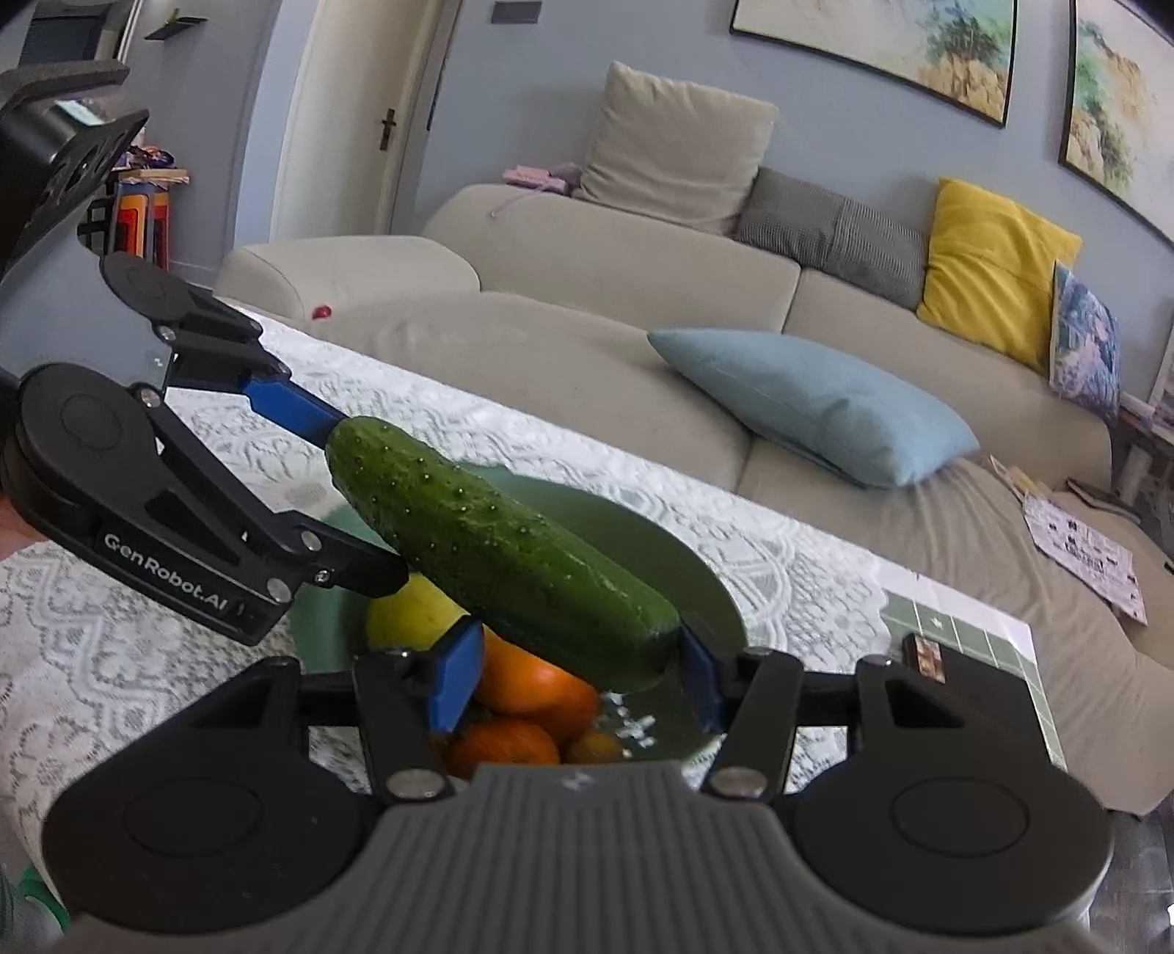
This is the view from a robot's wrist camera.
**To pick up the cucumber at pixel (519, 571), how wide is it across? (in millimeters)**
around 32 millimeters

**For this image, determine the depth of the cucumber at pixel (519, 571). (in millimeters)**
around 134 millimeters

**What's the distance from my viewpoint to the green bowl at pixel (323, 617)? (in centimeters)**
around 21.3 centimeters

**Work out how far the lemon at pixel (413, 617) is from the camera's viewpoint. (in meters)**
around 0.226 meters

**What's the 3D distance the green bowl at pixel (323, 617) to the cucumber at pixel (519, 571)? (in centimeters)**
around 12.7 centimeters

